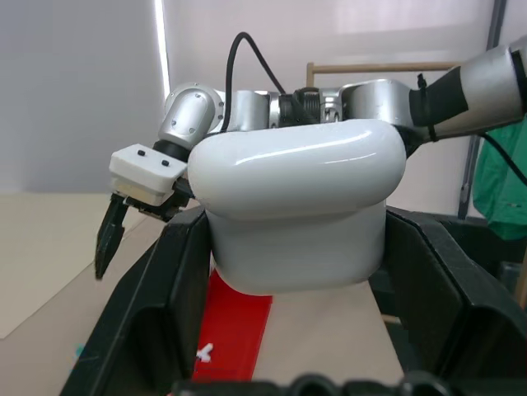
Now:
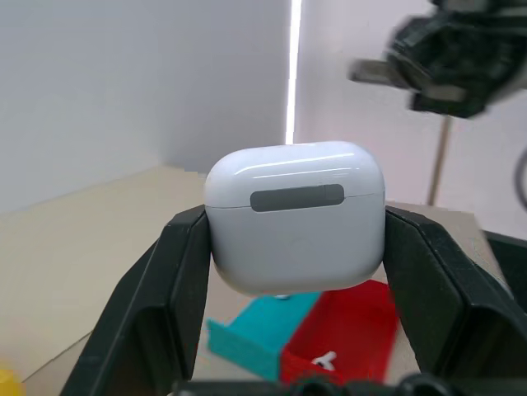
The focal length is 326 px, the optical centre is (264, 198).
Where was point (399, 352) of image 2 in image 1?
[267, 327]
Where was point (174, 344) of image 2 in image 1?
on the gripper
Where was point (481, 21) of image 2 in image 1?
moved
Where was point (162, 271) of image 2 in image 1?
on the gripper
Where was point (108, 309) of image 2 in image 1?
on the gripper
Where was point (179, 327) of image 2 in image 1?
on the gripper
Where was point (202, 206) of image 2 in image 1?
on the gripper
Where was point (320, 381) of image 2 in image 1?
on the gripper
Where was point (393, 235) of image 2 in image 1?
on the gripper
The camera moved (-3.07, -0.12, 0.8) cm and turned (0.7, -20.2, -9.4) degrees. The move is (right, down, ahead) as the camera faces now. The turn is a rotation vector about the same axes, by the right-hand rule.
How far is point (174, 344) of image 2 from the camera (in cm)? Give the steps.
Same point in image 1: it moves with the camera, so can't triangulate
Estimated depth ≈ 6.4 cm
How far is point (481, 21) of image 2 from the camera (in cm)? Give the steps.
Same point in image 1: it moved, so can't triangulate
Estimated depth ≈ 14.4 cm
